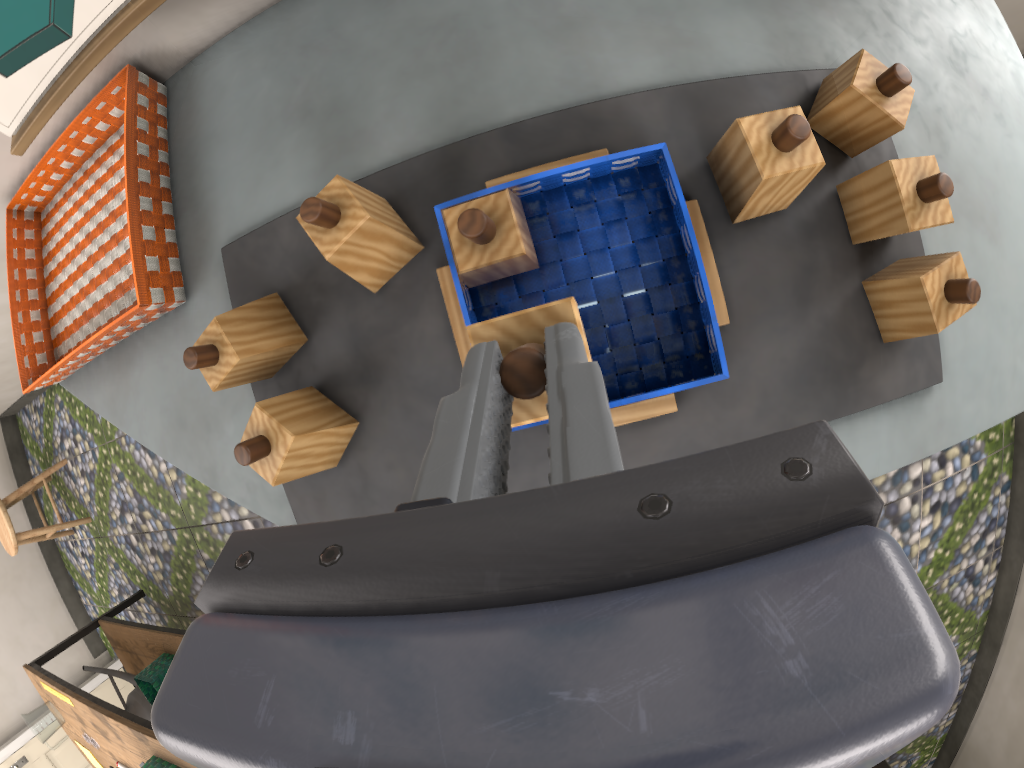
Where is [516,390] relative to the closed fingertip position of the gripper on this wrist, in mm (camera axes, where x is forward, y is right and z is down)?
(-16, -4, 10)

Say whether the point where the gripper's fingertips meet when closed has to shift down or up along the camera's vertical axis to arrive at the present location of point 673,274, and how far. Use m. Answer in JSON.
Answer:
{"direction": "up", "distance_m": 0.068}

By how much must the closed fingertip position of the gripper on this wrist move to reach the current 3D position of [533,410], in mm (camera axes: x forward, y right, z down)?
(9, 2, 18)

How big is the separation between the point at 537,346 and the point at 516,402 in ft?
0.083

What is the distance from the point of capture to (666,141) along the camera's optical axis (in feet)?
0.980

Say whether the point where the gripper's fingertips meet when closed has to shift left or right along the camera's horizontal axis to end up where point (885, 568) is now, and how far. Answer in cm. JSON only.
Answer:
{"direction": "right", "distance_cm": 3.6}

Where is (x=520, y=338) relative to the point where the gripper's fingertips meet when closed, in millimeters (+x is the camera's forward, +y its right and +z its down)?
(6, -3, -7)

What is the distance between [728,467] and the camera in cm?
6.0

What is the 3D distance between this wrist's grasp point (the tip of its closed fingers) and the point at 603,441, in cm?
6.7

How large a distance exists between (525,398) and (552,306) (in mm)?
37

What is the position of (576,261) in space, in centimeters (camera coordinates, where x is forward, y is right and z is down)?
(32.0, 4.5, -8.6)

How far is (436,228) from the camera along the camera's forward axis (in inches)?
13.18

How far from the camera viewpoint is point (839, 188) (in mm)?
274

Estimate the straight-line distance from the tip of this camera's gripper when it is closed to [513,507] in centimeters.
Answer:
9.2

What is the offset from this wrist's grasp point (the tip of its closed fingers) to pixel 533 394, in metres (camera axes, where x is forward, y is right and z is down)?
(-0.016, 0.001, 0.011)

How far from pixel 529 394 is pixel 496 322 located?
0.115ft

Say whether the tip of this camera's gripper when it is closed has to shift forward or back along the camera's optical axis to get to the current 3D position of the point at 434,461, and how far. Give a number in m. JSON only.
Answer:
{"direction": "back", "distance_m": 0.052}

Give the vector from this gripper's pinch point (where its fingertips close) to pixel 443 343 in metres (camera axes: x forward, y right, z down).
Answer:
(0.191, -0.057, -0.022)

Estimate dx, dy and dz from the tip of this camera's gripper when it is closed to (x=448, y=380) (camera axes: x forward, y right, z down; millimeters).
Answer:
(195, -53, 6)

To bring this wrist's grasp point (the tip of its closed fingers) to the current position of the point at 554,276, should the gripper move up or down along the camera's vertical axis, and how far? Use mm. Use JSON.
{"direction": "up", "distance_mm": 67}
